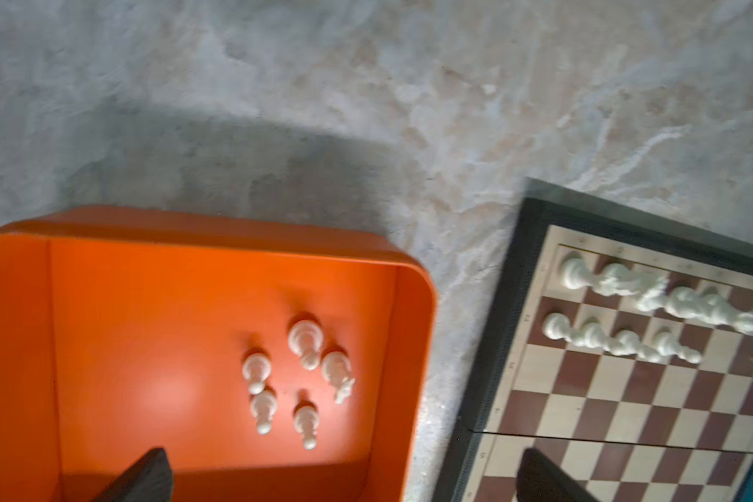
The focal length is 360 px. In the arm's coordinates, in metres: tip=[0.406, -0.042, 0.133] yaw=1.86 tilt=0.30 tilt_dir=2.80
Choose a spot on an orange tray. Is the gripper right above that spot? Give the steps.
Orange tray: at (119, 306)
Spot straight below the gripper: (301, 302)
Gap right in the picture ≈ -0.096 m
Gap up in the picture ≈ 0.004 m
Picture right, in the arm's axes = (cos(yaw), sin(yaw)) = (cos(1.86), sin(1.86)) = (-0.285, 0.958)
Picture up, in the arm's axes = (-sin(yaw), cos(yaw)) = (-0.958, -0.285)
Move = gap right × picture right + gap up × picture up = -0.096 × (-0.285, 0.958) + 0.004 × (-0.958, -0.285) = (0.024, -0.093) m
Goal = tip + move = (0.406, -0.042) + (0.024, -0.093) = (0.430, -0.135) m
Distance to move = √(0.024² + (-0.093)²) = 0.096 m
Lined up (within 0.02 m)? 0.096 ≥ 0.02, so no
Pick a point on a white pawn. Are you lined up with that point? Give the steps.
White pawn: at (262, 404)
Spot straight below the gripper: (301, 302)
Gap right in the picture ≈ -0.024 m
Gap up in the picture ≈ -0.053 m
Picture right, in the arm's axes = (cos(yaw), sin(yaw)) = (cos(1.86), sin(1.86)) = (-0.285, 0.958)
Picture up, in the arm's axes = (-sin(yaw), cos(yaw)) = (-0.958, -0.285)
Move = gap right × picture right + gap up × picture up = -0.024 × (-0.285, 0.958) + (-0.053) × (-0.958, -0.285) = (0.058, -0.008) m
Goal = tip + move = (0.406, -0.042) + (0.058, -0.008) = (0.464, -0.050) m
Distance to move = √(0.058² + (-0.008)²) = 0.059 m
Lined up (within 0.02 m)? 0.059 ≥ 0.02, so no
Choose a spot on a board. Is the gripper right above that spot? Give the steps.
Board: at (657, 433)
Spot straight below the gripper: (301, 302)
Gap right in the picture ≈ 0.269 m
Gap up in the picture ≈ -0.113 m
Picture right, in the arm's axes = (cos(yaw), sin(yaw)) = (cos(1.86), sin(1.86)) = (-0.285, 0.958)
Picture up, in the arm's axes = (-sin(yaw), cos(yaw)) = (-0.958, -0.285)
Move = gap right × picture right + gap up × picture up = 0.269 × (-0.285, 0.958) + (-0.113) × (-0.958, -0.285) = (0.032, 0.290) m
Goal = tip + move = (0.406, -0.042) + (0.032, 0.290) = (0.438, 0.248) m
Distance to move = √(0.032² + 0.290²) = 0.292 m
Lined up (within 0.02 m)? 0.292 ≥ 0.02, so no
